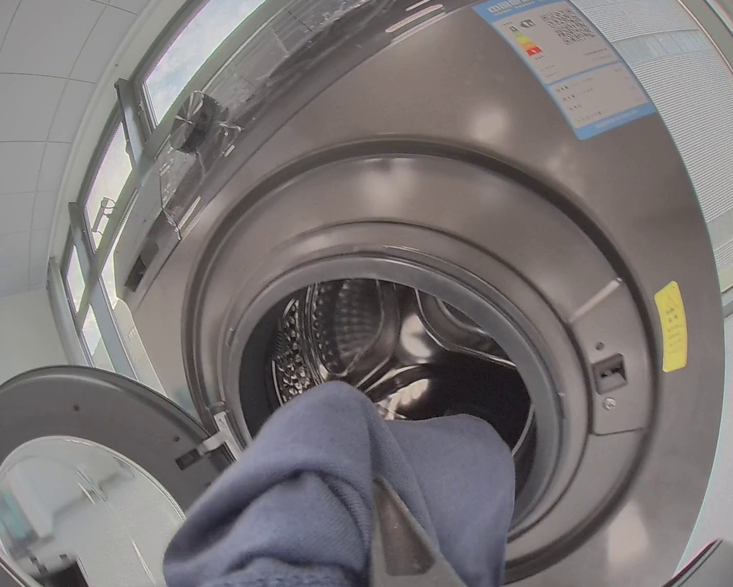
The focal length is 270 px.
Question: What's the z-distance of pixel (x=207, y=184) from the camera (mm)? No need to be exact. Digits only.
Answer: 210

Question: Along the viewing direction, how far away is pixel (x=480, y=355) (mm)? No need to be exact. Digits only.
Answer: 430

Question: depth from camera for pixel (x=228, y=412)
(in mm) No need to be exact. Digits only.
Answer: 272

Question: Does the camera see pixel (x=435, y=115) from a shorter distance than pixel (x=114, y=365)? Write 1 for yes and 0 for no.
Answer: 1

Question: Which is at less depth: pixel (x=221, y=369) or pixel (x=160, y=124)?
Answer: pixel (x=221, y=369)

